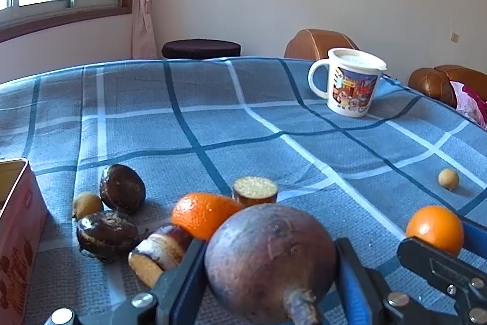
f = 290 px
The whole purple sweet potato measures 4.7 centimeters across.
